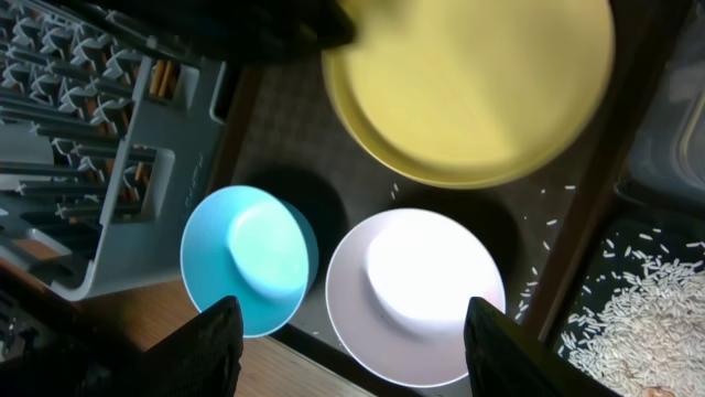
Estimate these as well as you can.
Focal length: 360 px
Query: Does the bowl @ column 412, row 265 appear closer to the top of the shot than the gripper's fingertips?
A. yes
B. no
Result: A. yes
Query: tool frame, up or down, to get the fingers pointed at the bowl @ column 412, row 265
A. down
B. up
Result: A. down
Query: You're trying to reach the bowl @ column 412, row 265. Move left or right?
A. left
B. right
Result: B. right
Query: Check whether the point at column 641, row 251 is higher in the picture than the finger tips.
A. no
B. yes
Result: B. yes
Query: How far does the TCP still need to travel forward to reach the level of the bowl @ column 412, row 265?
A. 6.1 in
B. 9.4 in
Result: A. 6.1 in
